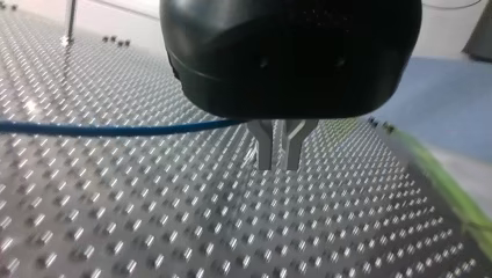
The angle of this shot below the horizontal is 18 degrees.
